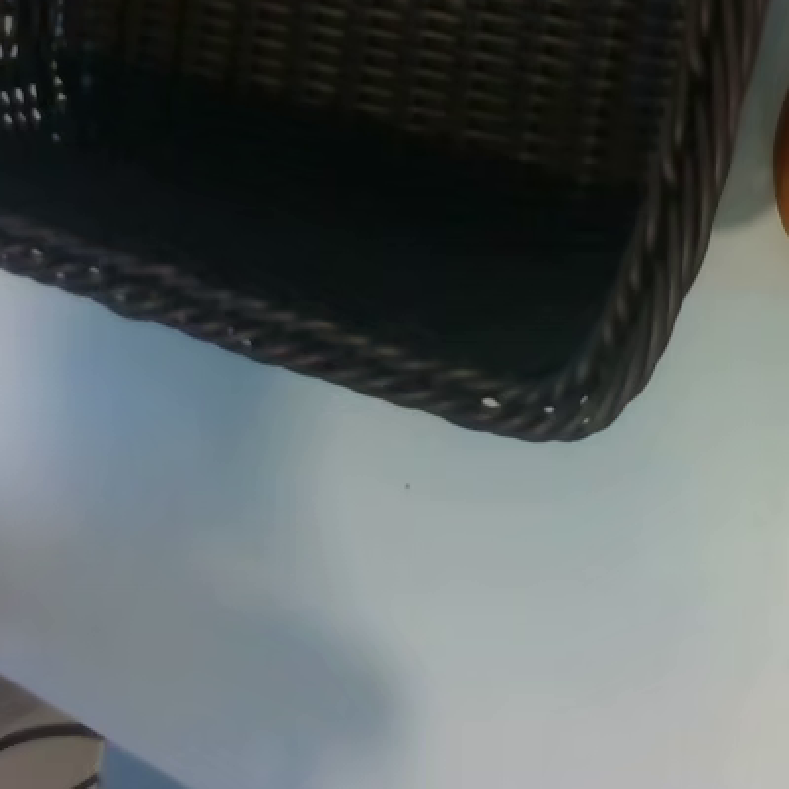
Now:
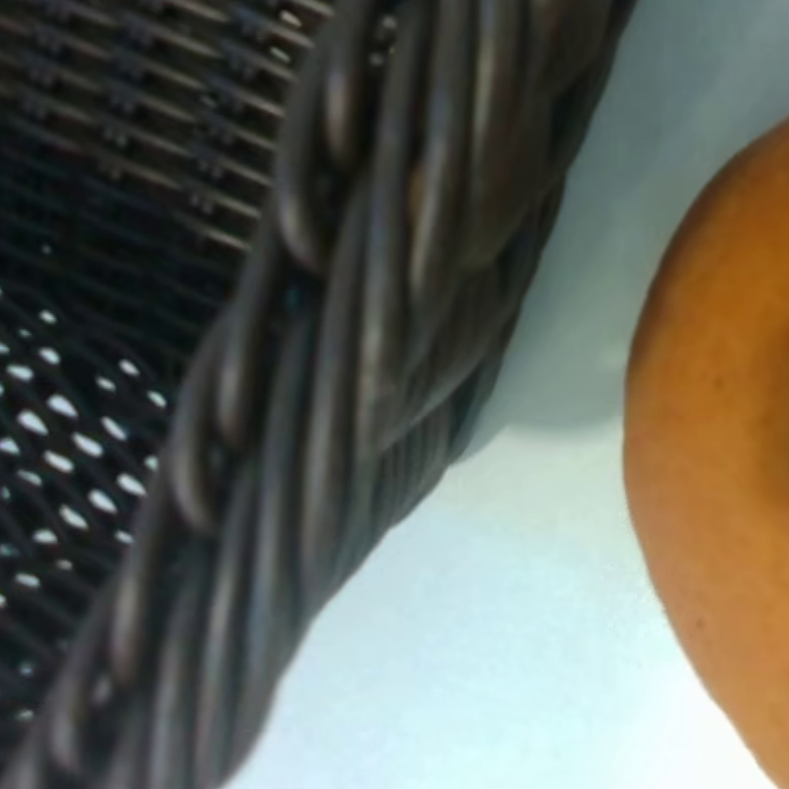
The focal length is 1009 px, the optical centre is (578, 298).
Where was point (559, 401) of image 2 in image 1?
[736, 204]
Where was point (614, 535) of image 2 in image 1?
[780, 269]
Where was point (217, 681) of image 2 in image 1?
[682, 230]
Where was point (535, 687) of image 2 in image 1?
[750, 365]
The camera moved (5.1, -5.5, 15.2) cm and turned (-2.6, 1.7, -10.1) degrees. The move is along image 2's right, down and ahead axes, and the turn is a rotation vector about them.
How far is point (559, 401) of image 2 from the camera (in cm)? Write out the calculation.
In image 1: (736, 204)
Lens distortion: small
With the camera's turn undone = (736, 204) rotated by (2.6, -1.7, 10.1) degrees = (724, 185)
Parallax in y = 185 - 401 = -216 px
Pixels from centre = 185 - 298 = -113 px
Depth = (focal length * move down - pixels from centre * move ahead) / parallax = (1009 * (-5.5) - (-113) * 15.2) / (-216) = (-5549.5 - (-1717.6)) / (-216) = -3831.9 / (-216) = 17.7 cm
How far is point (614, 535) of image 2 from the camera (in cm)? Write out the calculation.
In image 1: (780, 269)
Lens distortion: small
With the camera's turn undone = (780, 269) rotated by (2.6, -1.7, 10.1) degrees = (755, 257)
Parallax in y = 257 - 535 = -278 px
Pixels from centre = 257 - 298 = -41 px
Depth = (focal length * move down - pixels from centre * move ahead) / parallax = (1009 * (-5.5) - (-41) * 15.2) / (-278) = (-5549.5 - (-623.2)) / (-278) = -4926.3 / (-278) = 17.7 cm
